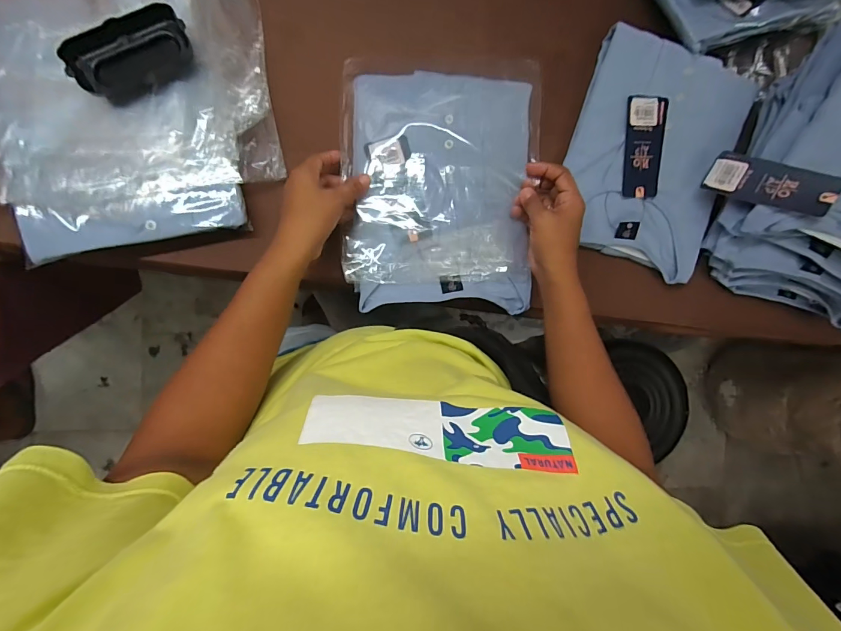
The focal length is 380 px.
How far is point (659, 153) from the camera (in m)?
0.470
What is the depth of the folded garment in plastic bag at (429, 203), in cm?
44.4
